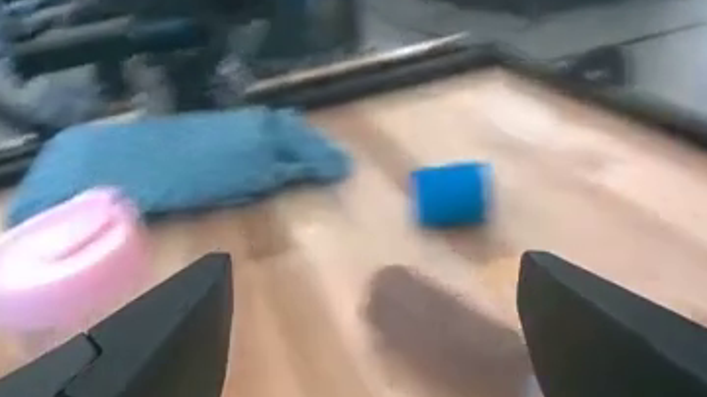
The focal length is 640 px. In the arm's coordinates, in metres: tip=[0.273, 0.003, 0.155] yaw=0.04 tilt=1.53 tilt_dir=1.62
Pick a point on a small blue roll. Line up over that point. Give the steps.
Small blue roll: pixel (452, 189)
Where the gripper would land: below the image
Offset right in the image ≈ 0.066 m
Offset up in the image ≈ 0.317 m
Image right, in the arm's axes = (cos(yaw), sin(yaw)) = (cos(0.04), sin(0.04)) = (0.999, 0.040)
Image up, in the arm's axes = (-sin(yaw), cos(yaw)) = (-0.040, 0.999)
Move = offset right × image right + offset up × image up = 0.066 × (0.999, 0.040) + 0.317 × (-0.040, 0.999) = (0.053, 0.319) m
Target = tip + move = (0.273, 0.003) + (0.053, 0.319) = (0.326, 0.322) m
Length of the move = √(0.053² + 0.319²) = 0.323 m
Lined up to begin with (within 0.02 m)? 0.323 ≥ 0.02, so no
